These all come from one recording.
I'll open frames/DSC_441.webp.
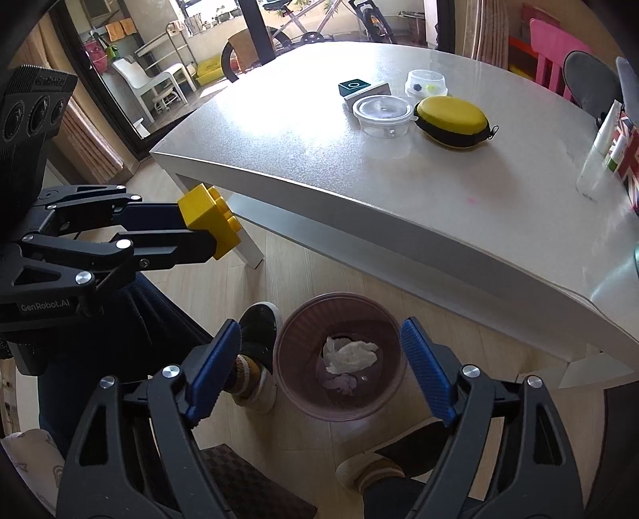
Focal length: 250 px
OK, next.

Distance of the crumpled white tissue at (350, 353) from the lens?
526 mm

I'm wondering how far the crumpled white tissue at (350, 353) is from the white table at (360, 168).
440 mm

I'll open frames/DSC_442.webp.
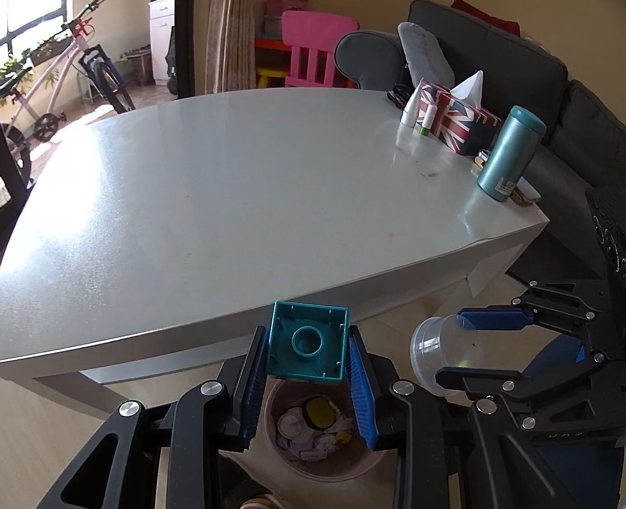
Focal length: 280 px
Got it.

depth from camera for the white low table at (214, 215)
279 mm

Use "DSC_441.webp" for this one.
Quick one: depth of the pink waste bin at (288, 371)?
400 mm

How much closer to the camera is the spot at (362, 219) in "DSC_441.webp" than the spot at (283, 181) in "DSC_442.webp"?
135 mm

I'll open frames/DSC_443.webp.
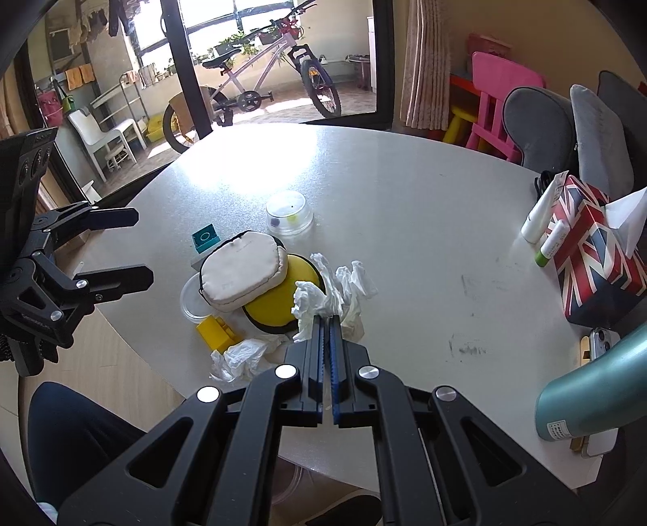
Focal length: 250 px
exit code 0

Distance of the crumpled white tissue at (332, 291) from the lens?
129 mm

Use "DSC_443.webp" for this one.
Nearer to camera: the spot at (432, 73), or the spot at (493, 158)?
the spot at (493, 158)

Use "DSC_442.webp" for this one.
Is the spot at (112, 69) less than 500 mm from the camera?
no

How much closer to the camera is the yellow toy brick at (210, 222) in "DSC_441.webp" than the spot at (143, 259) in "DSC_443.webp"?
187 mm

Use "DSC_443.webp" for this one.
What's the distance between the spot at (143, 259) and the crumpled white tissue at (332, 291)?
324 mm

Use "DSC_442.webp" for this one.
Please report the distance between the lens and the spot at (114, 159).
337 mm

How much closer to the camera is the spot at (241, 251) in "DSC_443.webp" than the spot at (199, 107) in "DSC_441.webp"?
164 mm

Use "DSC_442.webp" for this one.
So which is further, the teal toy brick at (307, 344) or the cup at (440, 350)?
the cup

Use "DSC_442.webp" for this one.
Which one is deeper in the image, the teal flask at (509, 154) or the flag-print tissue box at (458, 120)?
the flag-print tissue box

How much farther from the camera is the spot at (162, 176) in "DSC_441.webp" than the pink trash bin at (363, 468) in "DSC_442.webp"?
841 mm

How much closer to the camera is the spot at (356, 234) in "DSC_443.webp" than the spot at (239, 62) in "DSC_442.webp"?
894 mm

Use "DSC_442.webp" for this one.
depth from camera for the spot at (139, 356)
205 mm

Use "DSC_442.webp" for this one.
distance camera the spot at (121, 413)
57 mm

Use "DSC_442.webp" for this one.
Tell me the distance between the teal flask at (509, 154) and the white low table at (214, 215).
423 mm

